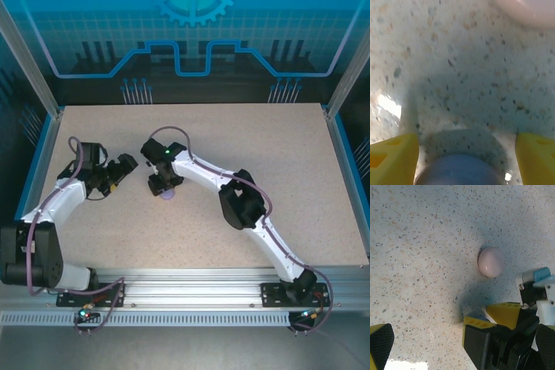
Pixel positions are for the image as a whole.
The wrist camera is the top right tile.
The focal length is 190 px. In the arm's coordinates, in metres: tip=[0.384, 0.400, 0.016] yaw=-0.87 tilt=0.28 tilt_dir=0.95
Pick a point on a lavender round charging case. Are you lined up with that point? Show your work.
Lavender round charging case: pixel (459, 172)
Going straight down, the gripper lands at: (467, 140)
Error right in the picture ≈ -0.003 m
Error up in the picture ≈ -0.007 m
Picture right, in the arm's axes = (cos(yaw), sin(yaw)) = (cos(-0.87), sin(-0.87)) = (0.645, -0.764)
Picture up, in the arm's axes = (-sin(yaw), cos(yaw)) = (0.764, 0.645)
Move = error right × picture right + error up × picture up = -0.003 × (0.645, -0.764) + (-0.007) × (0.764, 0.645) = (-0.007, -0.002) m
New position = tip + move = (0.384, 0.400) + (-0.007, -0.002) = (0.377, 0.398) m
Length of the move = √((-0.007)² + (-0.002)²) = 0.007 m
Lined up (within 0.02 m)? 0.007 < 0.02, so yes
